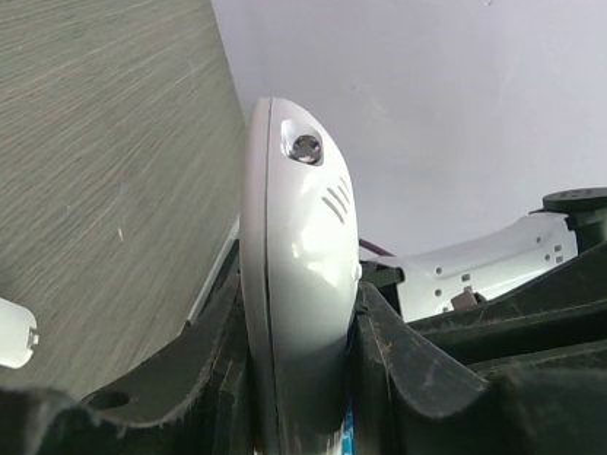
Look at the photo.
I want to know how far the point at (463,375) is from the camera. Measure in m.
0.084 metres
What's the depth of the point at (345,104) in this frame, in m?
0.700 metres
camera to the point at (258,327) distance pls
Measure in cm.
9.5 centimetres
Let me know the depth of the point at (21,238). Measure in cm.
27.1 centimetres
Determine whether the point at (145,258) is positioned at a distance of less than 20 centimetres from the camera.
no
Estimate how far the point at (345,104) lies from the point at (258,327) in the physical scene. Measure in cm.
63.1 centimetres
